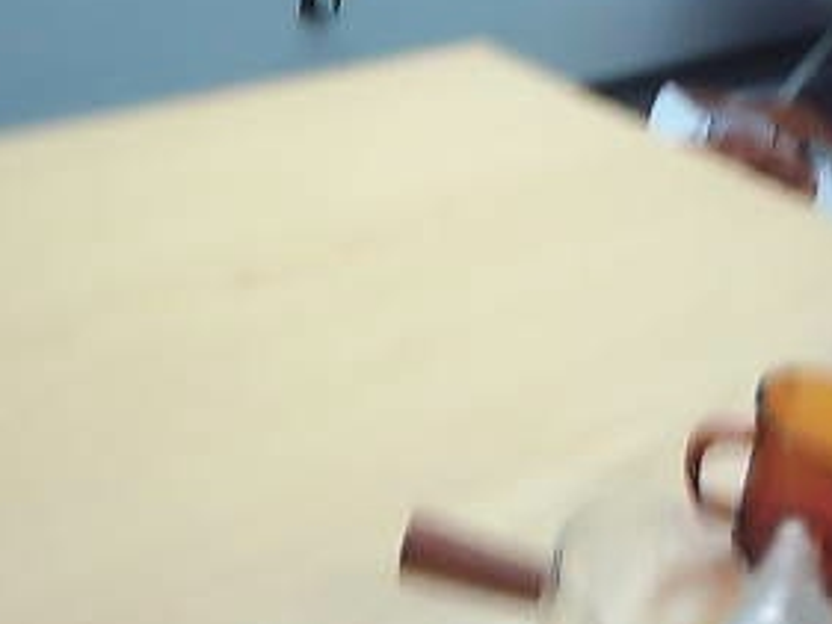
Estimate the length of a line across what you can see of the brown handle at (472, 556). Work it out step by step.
True size ≈ 4.4 cm
Endpoints: (404, 542), (546, 573)
Apparent size = √((546 − 404)² + (573 − 542)²) = 145 px
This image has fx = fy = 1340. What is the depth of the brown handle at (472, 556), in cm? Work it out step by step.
Depth = focal length × true size ÷ apparent size = 1340 × 4.4 ÷ 145 = 40.7 cm
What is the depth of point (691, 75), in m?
3.038
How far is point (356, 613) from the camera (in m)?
0.445
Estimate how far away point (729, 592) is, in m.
0.479
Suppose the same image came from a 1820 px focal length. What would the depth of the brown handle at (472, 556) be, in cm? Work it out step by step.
Depth = focal length × true size ÷ apparent size = 1820 × 4.4 ÷ 145 = 55.2 cm
